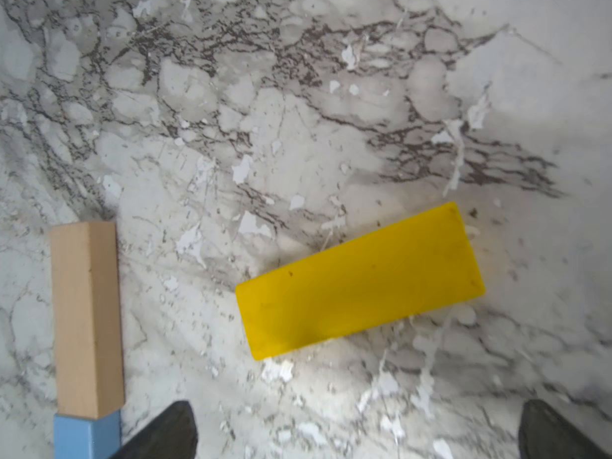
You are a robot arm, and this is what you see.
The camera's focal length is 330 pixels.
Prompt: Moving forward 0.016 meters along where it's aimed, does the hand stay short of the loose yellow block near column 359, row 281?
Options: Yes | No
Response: Yes

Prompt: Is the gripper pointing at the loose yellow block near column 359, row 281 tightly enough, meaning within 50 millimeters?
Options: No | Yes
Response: Yes

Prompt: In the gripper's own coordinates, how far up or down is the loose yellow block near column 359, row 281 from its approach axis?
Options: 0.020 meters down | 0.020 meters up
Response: 0.020 meters up

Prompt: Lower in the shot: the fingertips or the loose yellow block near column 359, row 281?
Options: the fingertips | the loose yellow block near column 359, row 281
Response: the fingertips

